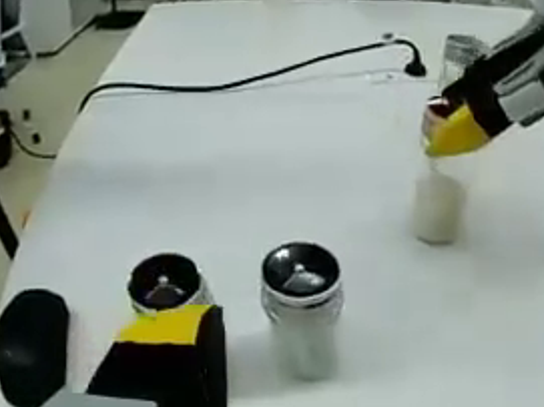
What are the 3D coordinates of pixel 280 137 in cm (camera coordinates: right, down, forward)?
(0.9, -7.9, 51.1)

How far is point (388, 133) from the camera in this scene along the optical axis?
513 millimetres

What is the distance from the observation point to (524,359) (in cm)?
25.2

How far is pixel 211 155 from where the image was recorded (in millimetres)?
485

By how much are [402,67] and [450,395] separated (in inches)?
23.50

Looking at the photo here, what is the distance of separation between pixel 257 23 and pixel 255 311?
0.768m

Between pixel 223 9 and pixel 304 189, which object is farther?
pixel 223 9

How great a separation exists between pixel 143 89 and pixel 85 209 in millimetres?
280

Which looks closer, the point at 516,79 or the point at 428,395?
the point at 516,79

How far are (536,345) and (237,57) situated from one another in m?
0.650

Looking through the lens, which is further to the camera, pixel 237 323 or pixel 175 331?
pixel 237 323

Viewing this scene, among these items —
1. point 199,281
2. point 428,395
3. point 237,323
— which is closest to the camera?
point 199,281

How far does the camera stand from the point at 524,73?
0.738 ft

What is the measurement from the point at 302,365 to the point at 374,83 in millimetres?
501

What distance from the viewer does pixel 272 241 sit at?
376 millimetres

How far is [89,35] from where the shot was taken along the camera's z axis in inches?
132.40

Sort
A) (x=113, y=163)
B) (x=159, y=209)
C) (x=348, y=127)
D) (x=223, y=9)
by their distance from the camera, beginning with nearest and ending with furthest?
(x=159, y=209), (x=113, y=163), (x=348, y=127), (x=223, y=9)

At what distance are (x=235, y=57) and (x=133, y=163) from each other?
0.343m

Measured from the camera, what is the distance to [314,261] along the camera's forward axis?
23.5cm

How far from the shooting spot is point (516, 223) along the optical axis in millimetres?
365

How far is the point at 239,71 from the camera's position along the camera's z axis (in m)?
0.680

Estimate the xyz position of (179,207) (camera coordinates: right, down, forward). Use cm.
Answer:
(-9.3, 0.6, 41.6)

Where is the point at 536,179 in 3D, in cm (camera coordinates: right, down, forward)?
(30.0, -2.0, 41.6)
